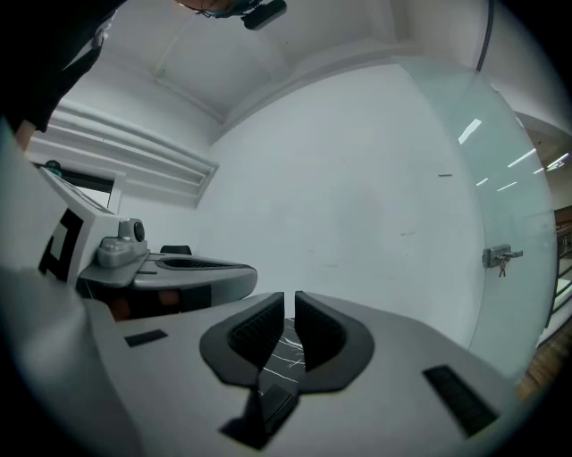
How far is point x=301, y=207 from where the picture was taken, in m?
0.781
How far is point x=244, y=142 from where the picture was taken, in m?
1.139
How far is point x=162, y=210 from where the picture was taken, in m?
1.158
